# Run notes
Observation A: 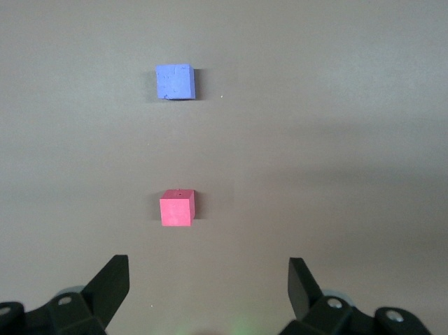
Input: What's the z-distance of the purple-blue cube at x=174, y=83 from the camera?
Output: about 485 mm
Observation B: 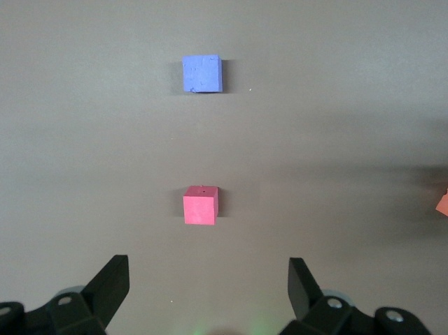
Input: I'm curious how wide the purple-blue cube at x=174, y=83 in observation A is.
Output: about 66 mm
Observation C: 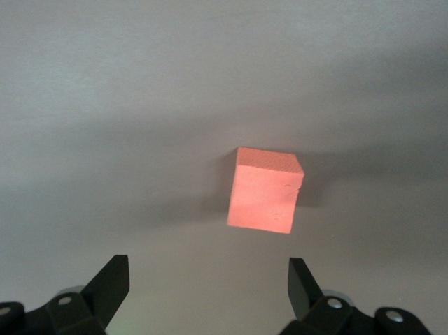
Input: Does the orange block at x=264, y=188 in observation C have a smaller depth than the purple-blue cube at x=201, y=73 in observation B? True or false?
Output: true
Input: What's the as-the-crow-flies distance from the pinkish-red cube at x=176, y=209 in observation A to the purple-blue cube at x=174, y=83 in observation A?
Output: about 240 mm
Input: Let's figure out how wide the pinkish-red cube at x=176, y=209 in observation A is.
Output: about 77 mm
